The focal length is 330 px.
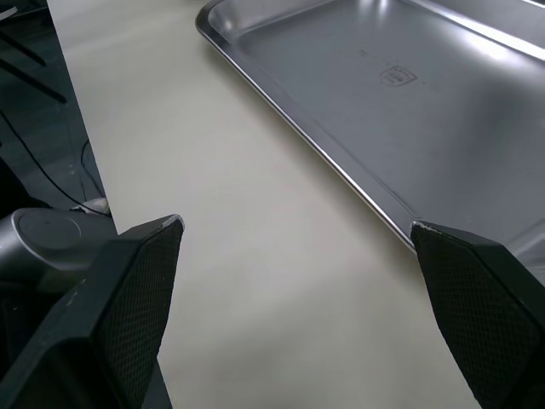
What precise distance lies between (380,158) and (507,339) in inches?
5.45

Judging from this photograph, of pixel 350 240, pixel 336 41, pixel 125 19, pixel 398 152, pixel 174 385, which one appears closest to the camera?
pixel 174 385

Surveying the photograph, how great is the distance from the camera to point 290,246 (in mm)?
165

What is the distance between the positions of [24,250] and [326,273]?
1.081ft

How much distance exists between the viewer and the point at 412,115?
0.207 meters

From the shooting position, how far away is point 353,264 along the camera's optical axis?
15.5 centimetres

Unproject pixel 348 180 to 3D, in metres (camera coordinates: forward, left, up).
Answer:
(0.154, -0.034, 0.012)

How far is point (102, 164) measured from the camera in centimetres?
21.7

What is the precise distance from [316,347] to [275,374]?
0.061 feet

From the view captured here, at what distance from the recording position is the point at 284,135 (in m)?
0.213

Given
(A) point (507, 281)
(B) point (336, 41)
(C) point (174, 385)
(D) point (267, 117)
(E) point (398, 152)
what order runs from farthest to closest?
1. (B) point (336, 41)
2. (D) point (267, 117)
3. (E) point (398, 152)
4. (C) point (174, 385)
5. (A) point (507, 281)

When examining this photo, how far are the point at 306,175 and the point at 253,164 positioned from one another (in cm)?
3.3

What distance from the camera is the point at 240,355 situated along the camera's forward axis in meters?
0.133

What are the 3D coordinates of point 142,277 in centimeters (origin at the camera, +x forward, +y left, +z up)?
(7.0, 2.8, -1.5)

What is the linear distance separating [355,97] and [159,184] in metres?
0.140

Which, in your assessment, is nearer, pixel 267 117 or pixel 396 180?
pixel 396 180

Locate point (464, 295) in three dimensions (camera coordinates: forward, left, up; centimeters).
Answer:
(7.5, -4.3, -2.0)

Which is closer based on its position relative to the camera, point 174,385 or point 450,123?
point 174,385

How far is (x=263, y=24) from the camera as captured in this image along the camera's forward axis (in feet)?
0.957

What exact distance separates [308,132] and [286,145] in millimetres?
34

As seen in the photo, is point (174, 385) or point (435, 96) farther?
point (435, 96)

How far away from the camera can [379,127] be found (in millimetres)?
204

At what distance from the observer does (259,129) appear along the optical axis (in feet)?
0.719
